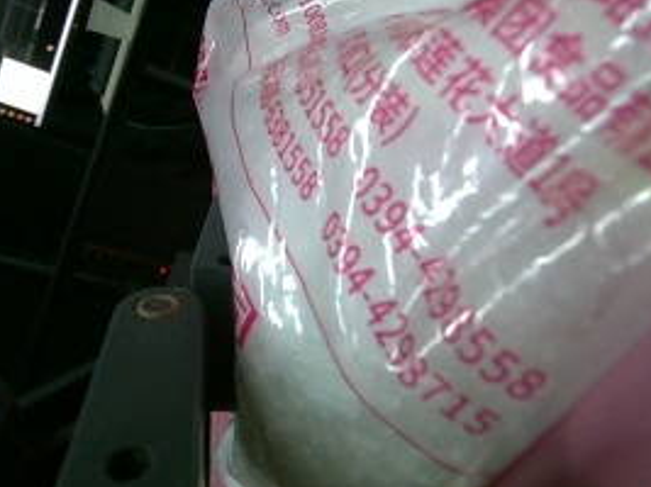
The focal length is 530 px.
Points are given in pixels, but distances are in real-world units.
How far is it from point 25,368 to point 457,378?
128.0 cm

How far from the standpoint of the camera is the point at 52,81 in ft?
5.349

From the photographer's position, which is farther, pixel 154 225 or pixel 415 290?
pixel 154 225

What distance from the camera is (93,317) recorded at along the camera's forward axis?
138.3 cm

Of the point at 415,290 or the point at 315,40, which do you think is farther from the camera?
the point at 315,40

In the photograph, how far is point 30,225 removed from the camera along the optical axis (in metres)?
1.848

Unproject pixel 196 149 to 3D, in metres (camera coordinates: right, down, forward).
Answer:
(-0.498, -0.361, 2.003)

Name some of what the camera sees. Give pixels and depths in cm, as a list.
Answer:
- bag (513, 215): 5.7 cm

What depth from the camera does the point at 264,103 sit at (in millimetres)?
78

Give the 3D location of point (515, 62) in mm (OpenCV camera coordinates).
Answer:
(20, -19, 57)

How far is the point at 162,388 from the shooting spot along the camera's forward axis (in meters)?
0.063

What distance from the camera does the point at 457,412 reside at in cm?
6.2

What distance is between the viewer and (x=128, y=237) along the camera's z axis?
1906 mm

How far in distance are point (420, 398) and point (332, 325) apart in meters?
0.014

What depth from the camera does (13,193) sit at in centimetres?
178.8

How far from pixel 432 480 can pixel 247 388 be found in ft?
0.097

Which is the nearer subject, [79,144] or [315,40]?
[315,40]

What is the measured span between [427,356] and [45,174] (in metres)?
2.001
